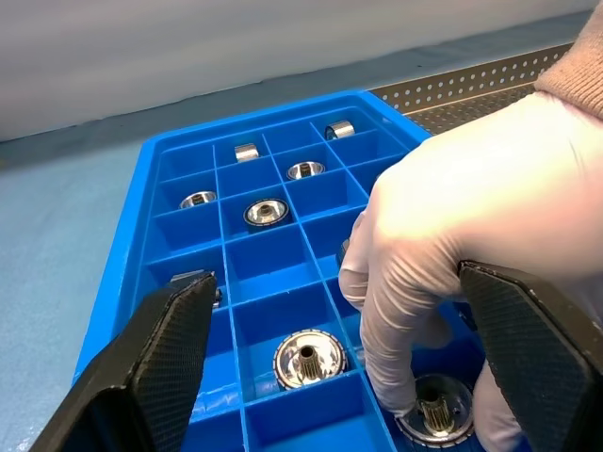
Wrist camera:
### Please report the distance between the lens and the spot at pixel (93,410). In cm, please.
5.7 centimetres

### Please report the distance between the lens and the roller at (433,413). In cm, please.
15.3 centimetres

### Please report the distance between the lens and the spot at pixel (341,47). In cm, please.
62.1 centimetres

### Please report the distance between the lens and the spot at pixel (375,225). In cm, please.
12.0 centimetres

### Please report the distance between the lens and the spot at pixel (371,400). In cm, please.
14.2 centimetres

